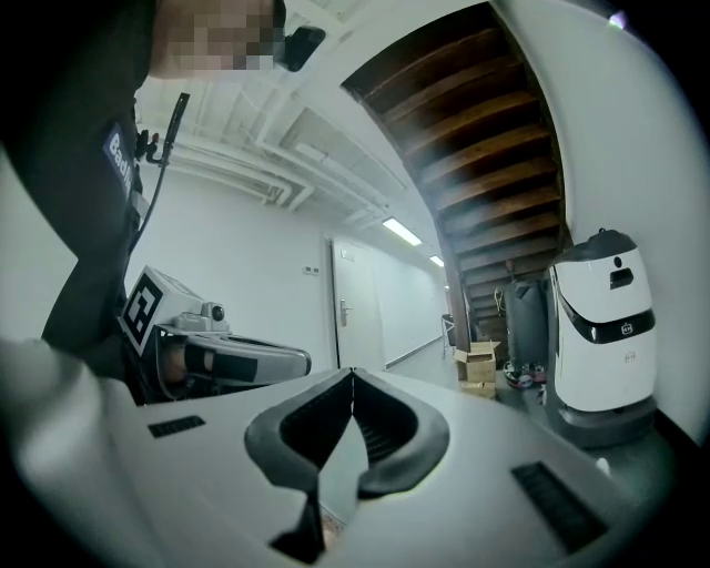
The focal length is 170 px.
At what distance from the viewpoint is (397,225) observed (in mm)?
2451

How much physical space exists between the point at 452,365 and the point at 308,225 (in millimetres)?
2928

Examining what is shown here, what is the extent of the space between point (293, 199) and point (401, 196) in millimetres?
1469

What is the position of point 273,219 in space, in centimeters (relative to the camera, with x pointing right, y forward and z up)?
(-93.2, 170.0, 70.5)

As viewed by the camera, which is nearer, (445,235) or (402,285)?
(445,235)

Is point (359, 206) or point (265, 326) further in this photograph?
point (359, 206)

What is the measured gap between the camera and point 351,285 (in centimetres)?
228.5

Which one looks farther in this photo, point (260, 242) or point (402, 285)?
point (402, 285)

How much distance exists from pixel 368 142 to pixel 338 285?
1609 mm

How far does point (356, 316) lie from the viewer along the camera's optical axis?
224.0cm

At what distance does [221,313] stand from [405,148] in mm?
1613

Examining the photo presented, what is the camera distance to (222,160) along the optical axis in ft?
3.604

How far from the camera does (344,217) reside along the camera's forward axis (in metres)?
2.518

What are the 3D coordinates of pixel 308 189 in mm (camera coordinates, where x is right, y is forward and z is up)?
(-504, 1607, 986)

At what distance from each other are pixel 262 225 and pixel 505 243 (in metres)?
2.600

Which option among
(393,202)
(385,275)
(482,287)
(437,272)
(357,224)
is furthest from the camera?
(437,272)

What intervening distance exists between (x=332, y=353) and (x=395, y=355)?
54.11 inches

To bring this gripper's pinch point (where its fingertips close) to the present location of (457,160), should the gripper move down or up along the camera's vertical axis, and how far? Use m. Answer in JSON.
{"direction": "up", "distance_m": 1.030}

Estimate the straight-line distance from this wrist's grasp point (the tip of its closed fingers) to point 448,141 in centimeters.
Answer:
160.9

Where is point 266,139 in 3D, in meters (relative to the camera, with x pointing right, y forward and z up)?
(-0.756, 1.051, 1.205)

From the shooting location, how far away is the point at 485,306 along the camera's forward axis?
2060mm

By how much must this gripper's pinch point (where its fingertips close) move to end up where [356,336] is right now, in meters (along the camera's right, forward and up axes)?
(0.011, 2.054, -0.683)

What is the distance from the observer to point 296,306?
1691mm

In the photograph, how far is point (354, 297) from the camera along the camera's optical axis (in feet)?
7.494

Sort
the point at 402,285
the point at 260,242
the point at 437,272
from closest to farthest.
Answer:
the point at 260,242 < the point at 402,285 < the point at 437,272

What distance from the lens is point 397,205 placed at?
7.944ft

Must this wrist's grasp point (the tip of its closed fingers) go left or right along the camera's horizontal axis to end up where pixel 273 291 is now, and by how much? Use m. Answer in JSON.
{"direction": "left", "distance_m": 0.813}
